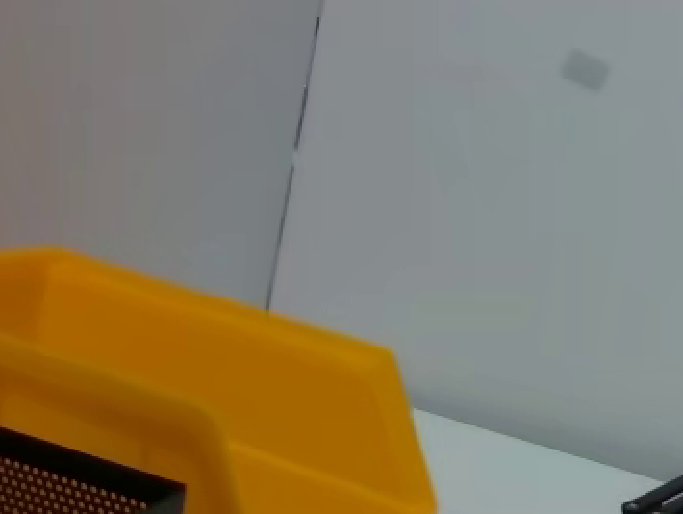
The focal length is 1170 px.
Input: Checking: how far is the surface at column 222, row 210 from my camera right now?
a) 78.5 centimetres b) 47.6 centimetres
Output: a) 78.5 centimetres
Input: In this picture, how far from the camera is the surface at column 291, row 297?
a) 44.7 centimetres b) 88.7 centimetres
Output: b) 88.7 centimetres
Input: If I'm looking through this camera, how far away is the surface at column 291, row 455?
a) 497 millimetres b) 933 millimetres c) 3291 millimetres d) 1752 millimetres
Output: a) 497 millimetres
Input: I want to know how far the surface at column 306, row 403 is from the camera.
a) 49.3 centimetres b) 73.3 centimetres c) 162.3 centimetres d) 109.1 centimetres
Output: a) 49.3 centimetres
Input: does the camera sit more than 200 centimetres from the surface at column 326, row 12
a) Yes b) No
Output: b) No
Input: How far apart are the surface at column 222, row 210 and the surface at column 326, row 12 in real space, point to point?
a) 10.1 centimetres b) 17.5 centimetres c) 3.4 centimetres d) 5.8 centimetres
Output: b) 17.5 centimetres
